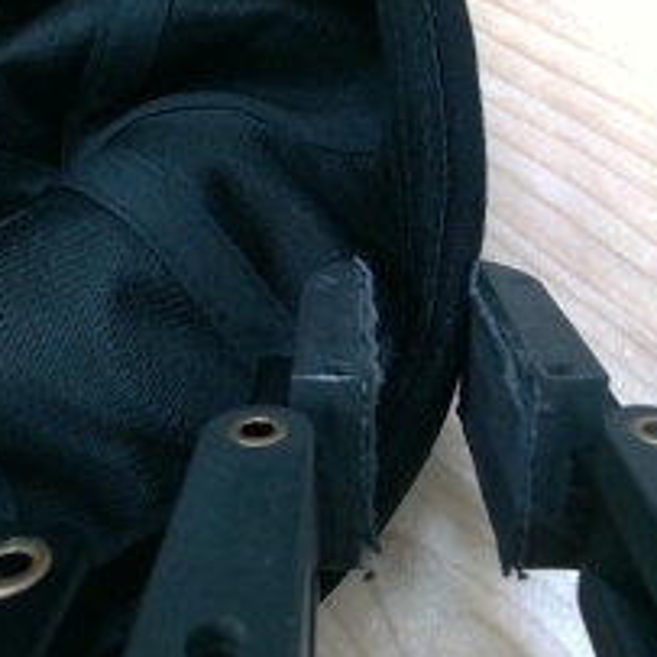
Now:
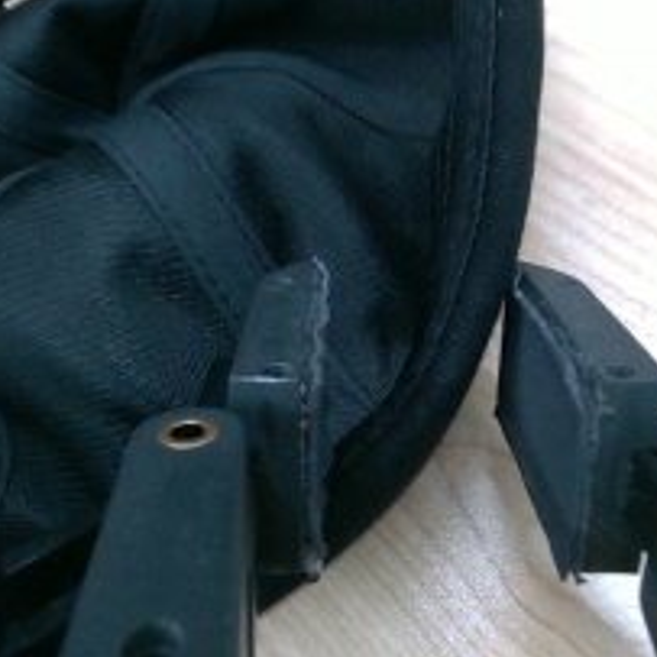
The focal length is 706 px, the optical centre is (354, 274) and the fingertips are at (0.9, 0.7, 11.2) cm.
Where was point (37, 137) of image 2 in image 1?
out of view
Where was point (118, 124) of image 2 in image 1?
[85, 169]
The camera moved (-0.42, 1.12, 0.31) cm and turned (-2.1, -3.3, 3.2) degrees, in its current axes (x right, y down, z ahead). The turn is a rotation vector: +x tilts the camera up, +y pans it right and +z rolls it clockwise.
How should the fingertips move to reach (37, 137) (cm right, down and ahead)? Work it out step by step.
Same point in image 1: out of view, so can't triangulate
Depth by eye ≈ 16.0 cm
Right of the camera = (x - centre x) * depth / focal length = (37 - 354) * 16.0 / 706 = -7.2 cm
Down from the camera = (y - centre y) * depth / focal length = (137 - 274) * 16.0 / 706 = -3.1 cm
Offset = (right, down, depth) - fingertips = (-7.2, -3.1, 16.0) - (0.9, 0.7, 11.2) = (-8.1, -3.8, 4.8) cm
Between the fingers? no
